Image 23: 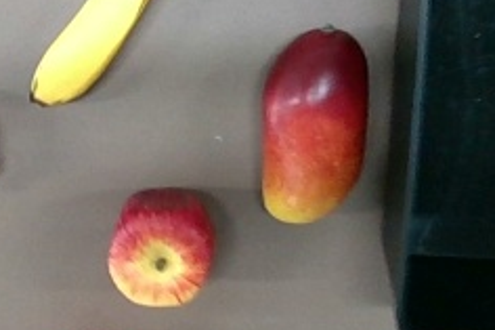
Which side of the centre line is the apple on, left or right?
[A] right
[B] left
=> B
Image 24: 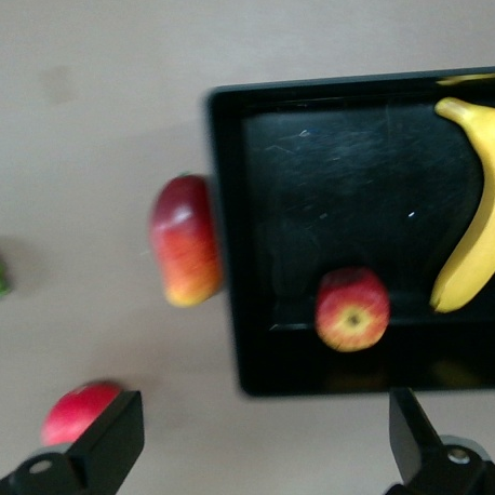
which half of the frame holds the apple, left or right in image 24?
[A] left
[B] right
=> B
